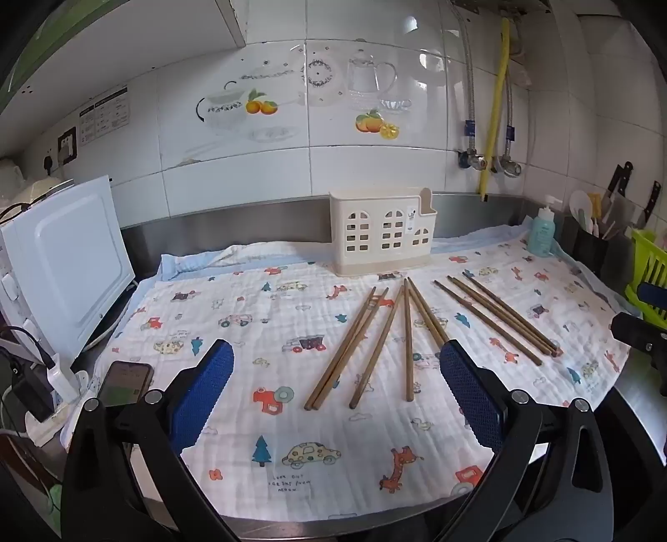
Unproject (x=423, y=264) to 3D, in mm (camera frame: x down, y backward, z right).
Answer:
(-11, -484, 171)

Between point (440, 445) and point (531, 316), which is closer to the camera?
point (440, 445)

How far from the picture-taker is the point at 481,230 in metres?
0.623

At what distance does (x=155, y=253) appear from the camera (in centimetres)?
49.1

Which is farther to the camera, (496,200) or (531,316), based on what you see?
(496,200)

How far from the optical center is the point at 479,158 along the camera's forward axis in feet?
1.594

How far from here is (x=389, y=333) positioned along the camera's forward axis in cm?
32.4

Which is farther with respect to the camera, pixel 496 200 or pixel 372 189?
pixel 496 200

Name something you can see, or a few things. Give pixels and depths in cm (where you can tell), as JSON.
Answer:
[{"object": "white appliance", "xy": [70, 258]}, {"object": "patterned cloth", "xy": [267, 417], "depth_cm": 21.7}, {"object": "cream plastic utensil holder", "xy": [381, 233], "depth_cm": 42.7}, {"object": "phone", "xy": [125, 383]}, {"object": "teal soap bottle", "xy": [542, 231], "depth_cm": 48.7}]

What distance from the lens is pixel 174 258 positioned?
487 mm

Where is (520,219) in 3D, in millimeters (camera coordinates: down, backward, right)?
(-155, -640, 570)

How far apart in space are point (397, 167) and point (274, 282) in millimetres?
367

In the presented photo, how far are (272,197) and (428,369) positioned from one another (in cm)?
44.1

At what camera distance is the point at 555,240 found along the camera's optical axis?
19.98 inches

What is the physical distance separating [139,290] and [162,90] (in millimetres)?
426

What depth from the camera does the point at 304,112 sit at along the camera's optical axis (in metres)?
0.447

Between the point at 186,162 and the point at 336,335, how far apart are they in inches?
18.01

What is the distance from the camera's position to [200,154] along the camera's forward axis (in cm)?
44.1
